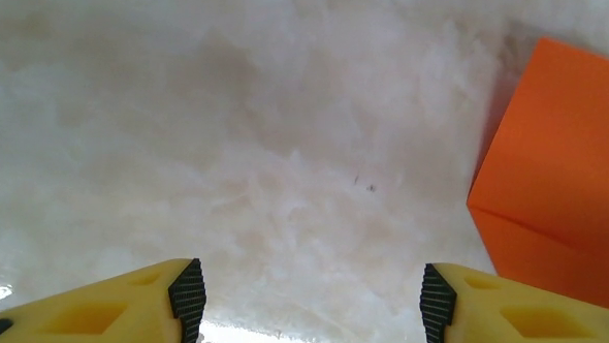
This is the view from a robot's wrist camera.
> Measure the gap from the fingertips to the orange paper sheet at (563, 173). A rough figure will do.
It's 0.19 m.
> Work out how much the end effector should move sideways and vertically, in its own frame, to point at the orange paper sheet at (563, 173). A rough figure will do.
You'd move 0.14 m to the right and 0.05 m down.
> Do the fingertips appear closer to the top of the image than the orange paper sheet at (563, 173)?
No.
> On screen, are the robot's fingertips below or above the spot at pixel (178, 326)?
The robot's fingertips appear above the spot at pixel (178, 326) in the photo.
